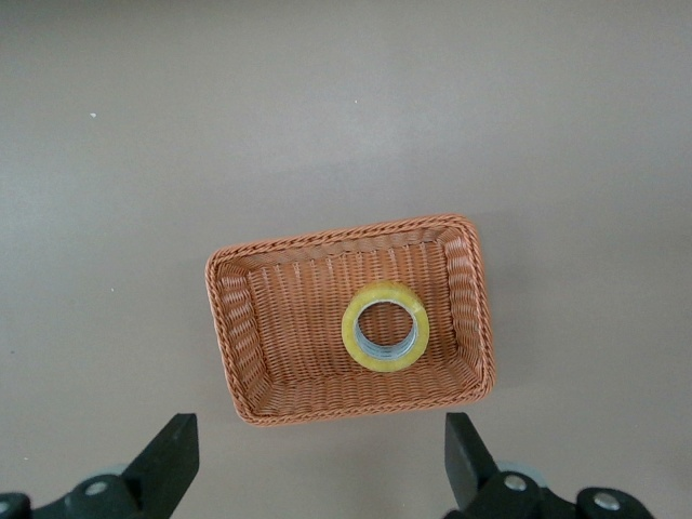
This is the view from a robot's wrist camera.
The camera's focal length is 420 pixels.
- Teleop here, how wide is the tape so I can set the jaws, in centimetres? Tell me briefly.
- 11.0 centimeters, roughly.
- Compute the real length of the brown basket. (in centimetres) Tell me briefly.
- Somewhere around 34.3 centimeters.
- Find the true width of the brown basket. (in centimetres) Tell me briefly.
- 24.0 centimeters
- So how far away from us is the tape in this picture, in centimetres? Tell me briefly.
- Roughly 54.6 centimeters from the viewpoint.
